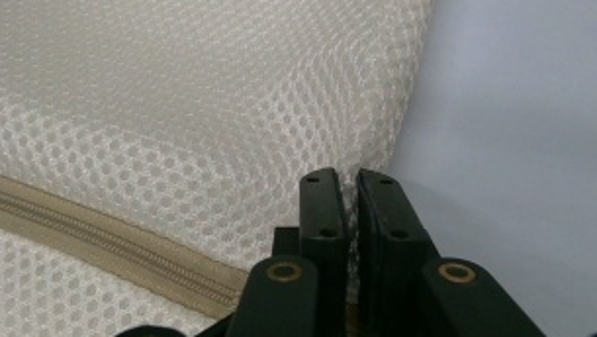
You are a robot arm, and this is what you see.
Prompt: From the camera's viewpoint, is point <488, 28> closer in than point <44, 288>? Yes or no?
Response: No

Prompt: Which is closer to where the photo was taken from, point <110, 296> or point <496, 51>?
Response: In the comparison between point <110, 296> and point <496, 51>, the closer to the camera is point <110, 296>.

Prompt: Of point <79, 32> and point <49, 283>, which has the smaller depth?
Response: Comparing point <79, 32> with point <49, 283>, the nearer to the camera is point <49, 283>.

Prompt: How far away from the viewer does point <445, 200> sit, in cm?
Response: From where the picture was taken, point <445, 200> is about 13.3 cm away.

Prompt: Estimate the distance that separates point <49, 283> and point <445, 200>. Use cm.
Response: The straight-line distance between point <49, 283> and point <445, 200> is 12.7 cm.

